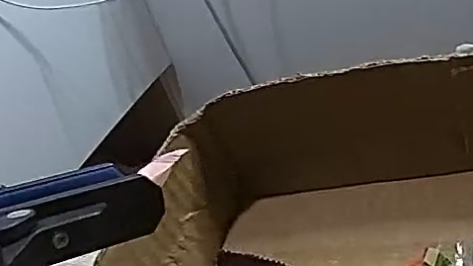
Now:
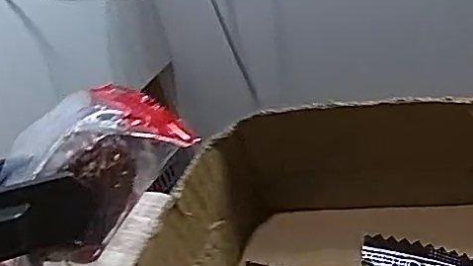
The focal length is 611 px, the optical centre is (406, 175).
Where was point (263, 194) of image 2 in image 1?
[243, 180]
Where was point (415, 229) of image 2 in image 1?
[402, 204]
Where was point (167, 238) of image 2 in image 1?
hidden
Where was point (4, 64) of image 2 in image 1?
out of view
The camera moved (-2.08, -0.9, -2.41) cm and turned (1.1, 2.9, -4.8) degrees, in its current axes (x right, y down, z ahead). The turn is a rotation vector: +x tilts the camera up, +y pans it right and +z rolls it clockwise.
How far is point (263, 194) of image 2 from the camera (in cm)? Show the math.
In image 1: (243, 180)
Lens distortion: small
With the camera's turn undone = (243, 180) rotated by (-1.1, -2.9, 4.8) degrees = (209, 177)
Parallax in x = 209 - 263 = -54 px
Pixels from centre = 209 - 406 = -197 px
Depth = (focal length · move right - pixels from centre · move ahead) / parallax = (611 · (-2.08) - (-197) · (-2.41)) / (-54) = (-1270.88 - 474.77) / (-54) = -1745.65 / (-54) = 32.3 cm
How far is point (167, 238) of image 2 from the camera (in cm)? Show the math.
In image 1: hidden, so can't triangulate
Depth by eye ≈ 24.3 cm
